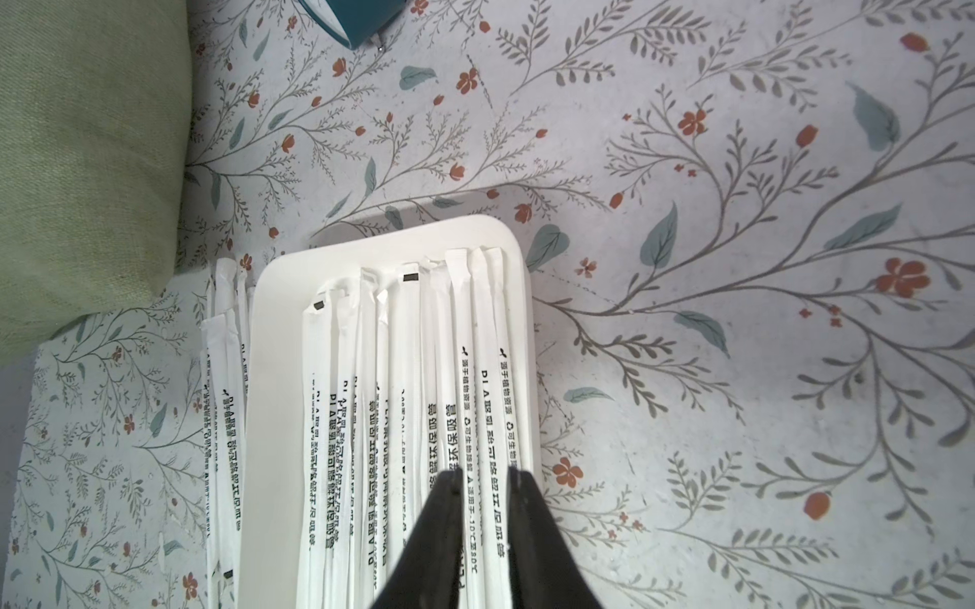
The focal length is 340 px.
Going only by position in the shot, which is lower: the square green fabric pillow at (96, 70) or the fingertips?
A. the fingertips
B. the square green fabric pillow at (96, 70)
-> A
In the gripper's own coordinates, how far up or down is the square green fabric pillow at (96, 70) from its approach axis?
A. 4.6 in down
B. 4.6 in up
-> B
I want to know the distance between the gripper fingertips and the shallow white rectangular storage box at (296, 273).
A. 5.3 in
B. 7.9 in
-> B
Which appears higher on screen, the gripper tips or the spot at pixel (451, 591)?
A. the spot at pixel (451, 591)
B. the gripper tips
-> B
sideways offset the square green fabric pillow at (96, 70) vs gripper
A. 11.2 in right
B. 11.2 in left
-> B
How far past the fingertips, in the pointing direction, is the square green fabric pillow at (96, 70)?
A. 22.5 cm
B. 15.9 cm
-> A
